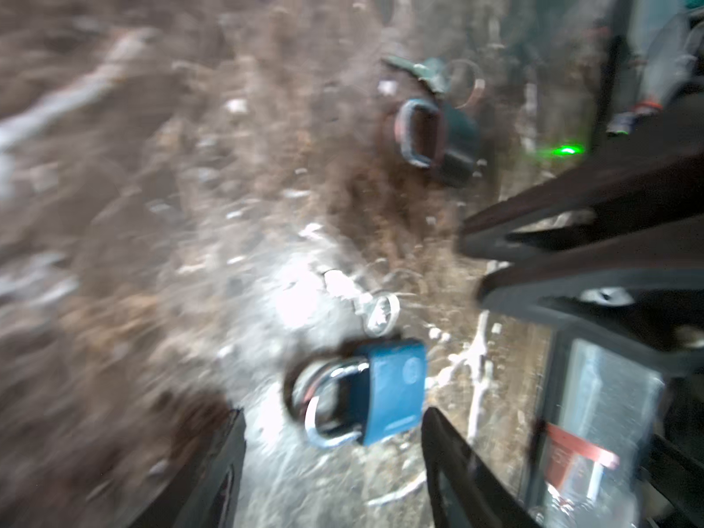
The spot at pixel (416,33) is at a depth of 5.2 inches.
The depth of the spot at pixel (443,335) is 6.6 inches.
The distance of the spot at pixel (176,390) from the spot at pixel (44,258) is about 1.9 inches.
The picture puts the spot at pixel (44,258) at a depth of 2.6 inches.
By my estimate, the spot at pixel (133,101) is 2.8 inches from the camera.
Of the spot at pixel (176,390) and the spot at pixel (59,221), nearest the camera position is the spot at pixel (59,221).
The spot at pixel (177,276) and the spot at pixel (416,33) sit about 5.4 inches from each other.
